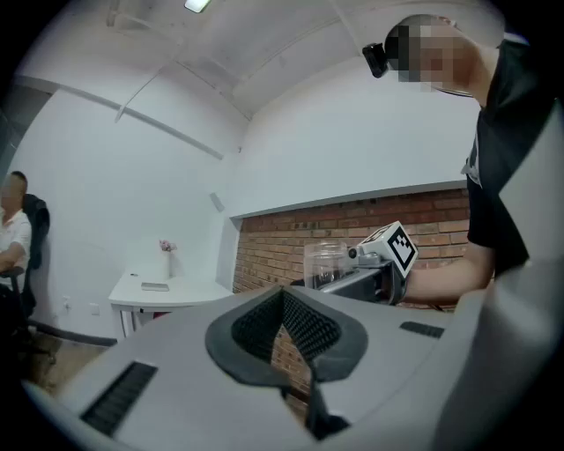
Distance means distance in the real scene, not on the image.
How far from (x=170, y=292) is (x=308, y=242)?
979 millimetres

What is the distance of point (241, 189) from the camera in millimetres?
1316

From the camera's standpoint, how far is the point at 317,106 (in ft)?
3.132

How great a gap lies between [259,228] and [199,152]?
1.108 metres

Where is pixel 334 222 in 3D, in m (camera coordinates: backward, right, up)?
(-0.790, 0.320, 0.005)

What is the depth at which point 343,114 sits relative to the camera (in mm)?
772

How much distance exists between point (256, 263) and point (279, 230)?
1.221 feet

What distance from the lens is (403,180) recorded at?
0.482m

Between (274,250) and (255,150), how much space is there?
1117 mm

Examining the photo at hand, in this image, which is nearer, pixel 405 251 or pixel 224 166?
pixel 405 251

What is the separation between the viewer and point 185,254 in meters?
1.100

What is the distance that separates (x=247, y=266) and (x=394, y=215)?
1209 millimetres

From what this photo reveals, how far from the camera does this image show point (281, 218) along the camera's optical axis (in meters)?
1.078

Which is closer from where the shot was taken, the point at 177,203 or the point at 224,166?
the point at 177,203

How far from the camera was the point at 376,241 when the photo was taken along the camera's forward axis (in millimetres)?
168

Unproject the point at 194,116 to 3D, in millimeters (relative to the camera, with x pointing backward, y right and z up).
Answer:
(-1120, -1019, 1234)

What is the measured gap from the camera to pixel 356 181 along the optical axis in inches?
24.83

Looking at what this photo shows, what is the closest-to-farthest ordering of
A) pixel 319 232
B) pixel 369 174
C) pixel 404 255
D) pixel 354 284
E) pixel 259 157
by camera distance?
pixel 354 284, pixel 404 255, pixel 369 174, pixel 319 232, pixel 259 157

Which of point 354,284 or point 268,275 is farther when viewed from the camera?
point 268,275

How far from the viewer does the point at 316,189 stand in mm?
772

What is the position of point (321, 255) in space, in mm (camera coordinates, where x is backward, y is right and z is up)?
(-158, 48, -40)

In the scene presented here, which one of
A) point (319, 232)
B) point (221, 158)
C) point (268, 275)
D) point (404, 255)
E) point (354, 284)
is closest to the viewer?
point (354, 284)

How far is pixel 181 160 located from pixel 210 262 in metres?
1.103
